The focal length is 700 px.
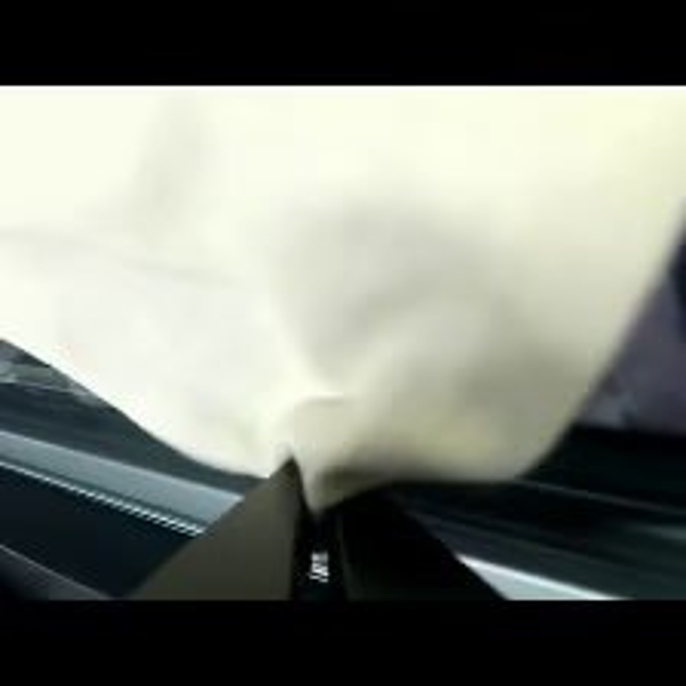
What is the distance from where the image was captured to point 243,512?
0.128 m

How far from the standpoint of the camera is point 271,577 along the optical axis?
0.351 ft

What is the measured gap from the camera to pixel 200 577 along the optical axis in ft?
0.338

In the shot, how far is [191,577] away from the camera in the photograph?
0.338 feet
